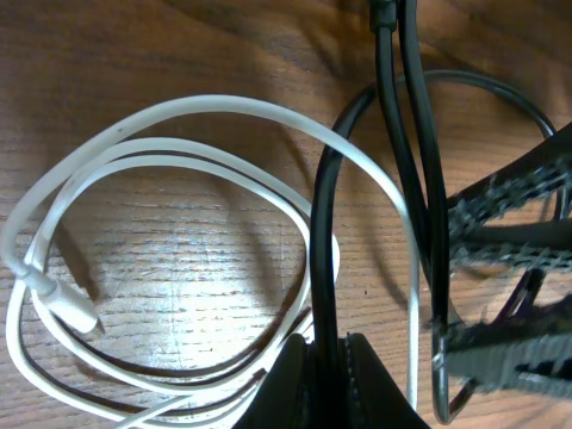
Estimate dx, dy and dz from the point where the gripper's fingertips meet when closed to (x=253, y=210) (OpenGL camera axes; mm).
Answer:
(-19, 35, -35)

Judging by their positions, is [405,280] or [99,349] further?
[405,280]

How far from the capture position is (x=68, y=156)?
0.11 metres

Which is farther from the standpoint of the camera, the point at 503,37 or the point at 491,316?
the point at 491,316

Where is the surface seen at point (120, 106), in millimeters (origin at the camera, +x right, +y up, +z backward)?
(-44, 29, -109)

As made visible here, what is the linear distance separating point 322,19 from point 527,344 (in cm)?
10.4

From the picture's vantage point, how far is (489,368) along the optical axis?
82mm

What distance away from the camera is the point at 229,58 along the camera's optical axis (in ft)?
0.37

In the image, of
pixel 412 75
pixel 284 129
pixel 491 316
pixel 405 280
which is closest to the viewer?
pixel 412 75

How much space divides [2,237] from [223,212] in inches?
2.29

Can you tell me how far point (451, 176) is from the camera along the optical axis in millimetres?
151

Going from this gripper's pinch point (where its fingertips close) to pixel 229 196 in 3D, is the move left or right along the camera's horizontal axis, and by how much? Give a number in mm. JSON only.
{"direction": "left", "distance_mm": 26}

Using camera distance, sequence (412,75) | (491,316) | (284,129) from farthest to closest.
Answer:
(491,316) → (284,129) → (412,75)

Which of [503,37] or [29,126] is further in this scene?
[503,37]

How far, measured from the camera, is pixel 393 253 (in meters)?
0.15

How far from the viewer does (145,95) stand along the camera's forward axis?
0.11 metres

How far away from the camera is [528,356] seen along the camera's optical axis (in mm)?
77

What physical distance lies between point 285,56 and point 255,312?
3.46 inches

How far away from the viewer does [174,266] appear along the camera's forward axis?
5.03 inches

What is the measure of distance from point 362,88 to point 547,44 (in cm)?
8.6

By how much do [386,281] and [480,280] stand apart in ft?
0.17

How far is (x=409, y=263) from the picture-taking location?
0.16m

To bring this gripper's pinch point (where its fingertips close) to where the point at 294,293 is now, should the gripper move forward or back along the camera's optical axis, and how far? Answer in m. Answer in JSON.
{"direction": "forward", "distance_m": 0.051}

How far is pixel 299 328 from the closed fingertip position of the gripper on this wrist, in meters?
0.06

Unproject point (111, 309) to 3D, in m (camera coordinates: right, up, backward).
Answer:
(-0.054, -0.030, -0.126)

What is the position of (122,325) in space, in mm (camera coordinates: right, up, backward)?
(-52, -36, -129)
